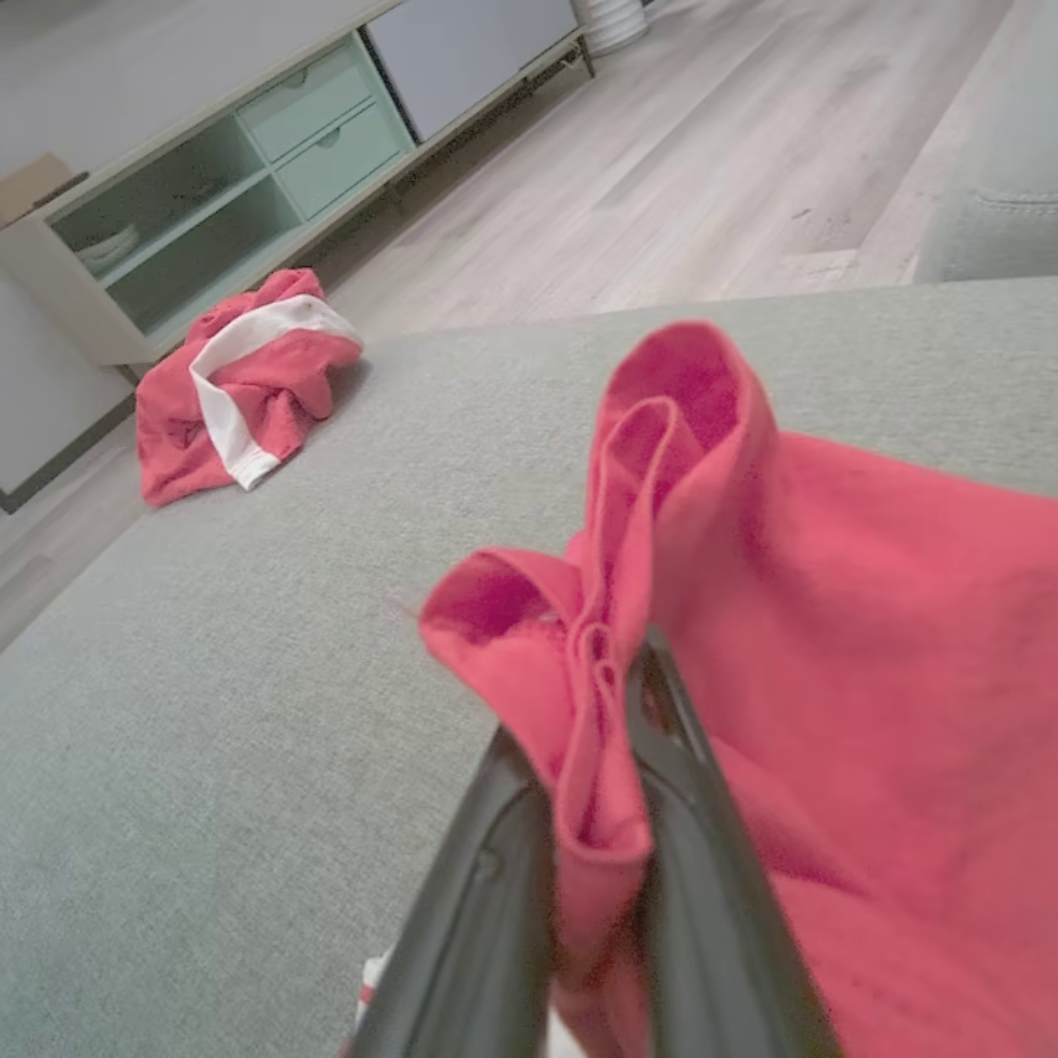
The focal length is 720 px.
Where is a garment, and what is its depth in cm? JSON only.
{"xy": [234, 398], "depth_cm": 41.7}
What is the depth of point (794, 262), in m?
1.125
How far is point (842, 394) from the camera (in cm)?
25.5
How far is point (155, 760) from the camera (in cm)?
27.7
